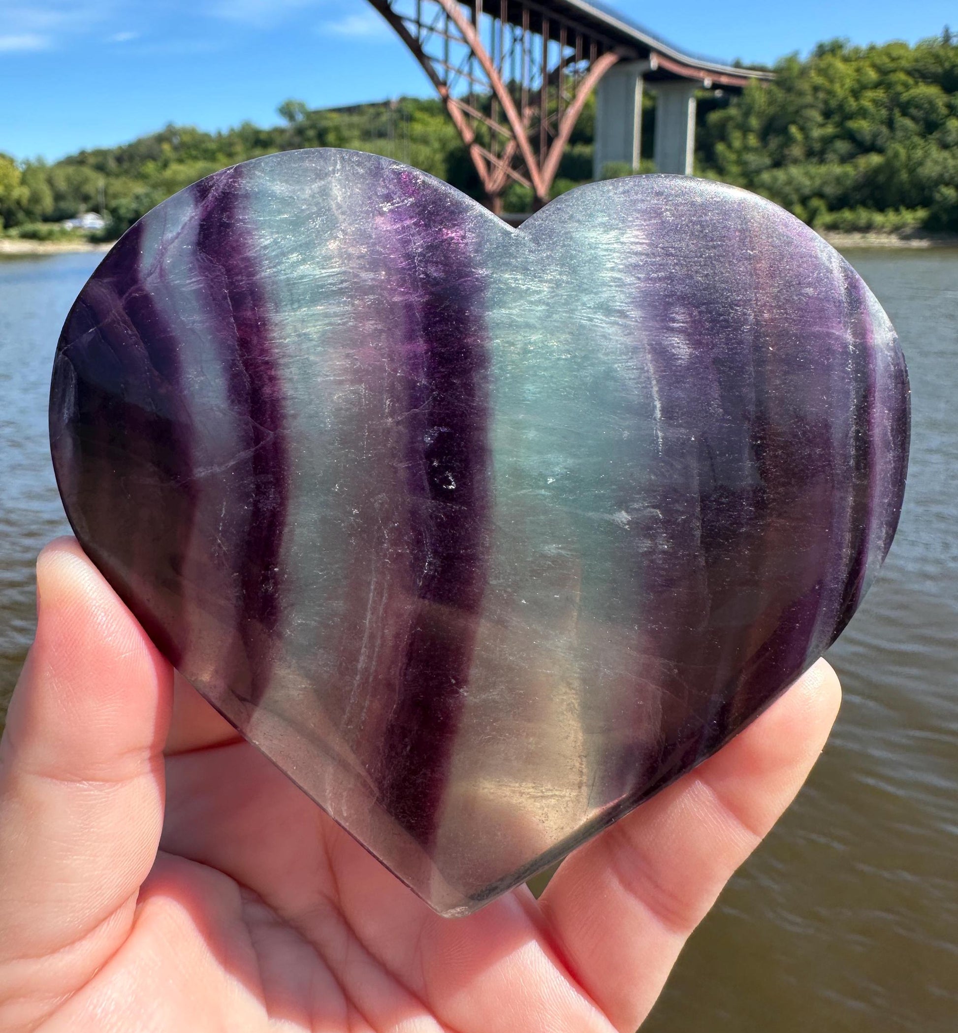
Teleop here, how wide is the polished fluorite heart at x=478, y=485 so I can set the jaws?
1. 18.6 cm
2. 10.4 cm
2.
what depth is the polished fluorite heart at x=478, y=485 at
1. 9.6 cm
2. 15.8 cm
2.
